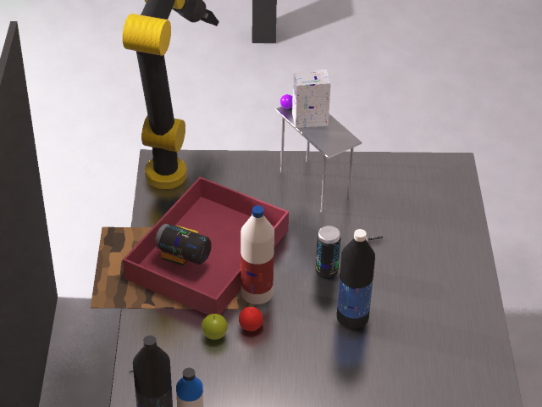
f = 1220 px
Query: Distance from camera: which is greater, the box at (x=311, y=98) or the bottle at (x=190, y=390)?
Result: the box
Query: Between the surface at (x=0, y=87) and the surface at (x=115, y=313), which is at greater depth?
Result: the surface at (x=115, y=313)
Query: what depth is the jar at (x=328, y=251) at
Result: 334 cm
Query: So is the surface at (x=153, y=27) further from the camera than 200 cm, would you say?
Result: yep
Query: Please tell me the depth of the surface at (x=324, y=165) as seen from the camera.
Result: 350 cm
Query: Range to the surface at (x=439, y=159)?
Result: 380 cm
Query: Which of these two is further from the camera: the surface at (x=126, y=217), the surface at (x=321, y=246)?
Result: the surface at (x=126, y=217)
